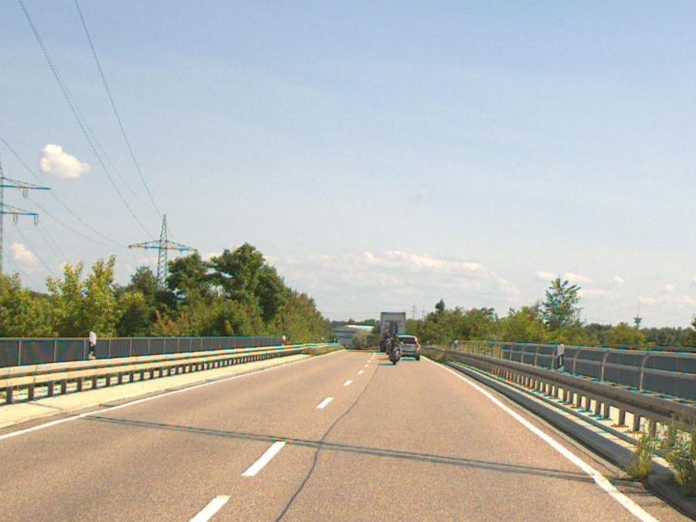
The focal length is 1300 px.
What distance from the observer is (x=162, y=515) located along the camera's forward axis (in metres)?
11.4

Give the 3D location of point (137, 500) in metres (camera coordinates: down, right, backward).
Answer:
(2.14, -1.96, -12.24)

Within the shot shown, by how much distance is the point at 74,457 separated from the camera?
16384 mm

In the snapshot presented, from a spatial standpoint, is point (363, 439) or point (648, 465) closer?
point (648, 465)

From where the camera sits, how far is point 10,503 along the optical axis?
12219 millimetres

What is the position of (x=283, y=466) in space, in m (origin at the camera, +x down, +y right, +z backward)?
(2.31, -0.76, -15.37)

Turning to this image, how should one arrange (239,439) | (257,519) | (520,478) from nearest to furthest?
(257,519)
(520,478)
(239,439)

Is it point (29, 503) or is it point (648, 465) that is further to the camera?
point (648, 465)

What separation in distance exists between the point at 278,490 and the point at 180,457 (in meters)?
3.67

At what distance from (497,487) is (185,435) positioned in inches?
289

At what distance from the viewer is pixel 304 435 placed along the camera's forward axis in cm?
1983

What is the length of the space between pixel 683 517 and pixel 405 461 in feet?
16.7

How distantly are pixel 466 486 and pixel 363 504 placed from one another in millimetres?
1871

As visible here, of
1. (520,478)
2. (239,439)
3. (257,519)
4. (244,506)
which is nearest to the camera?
(257,519)

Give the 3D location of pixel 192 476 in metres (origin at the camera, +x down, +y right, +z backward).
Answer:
(2.26, -1.70, -14.39)

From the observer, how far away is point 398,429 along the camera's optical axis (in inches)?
834

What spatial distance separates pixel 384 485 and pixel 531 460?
320cm

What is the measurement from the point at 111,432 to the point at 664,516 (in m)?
10.8

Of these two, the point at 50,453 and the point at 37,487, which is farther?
the point at 50,453

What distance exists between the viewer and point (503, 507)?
12.0 metres

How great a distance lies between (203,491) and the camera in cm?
1294

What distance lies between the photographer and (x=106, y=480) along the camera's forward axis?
13.9 meters

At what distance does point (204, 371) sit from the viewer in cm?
4523
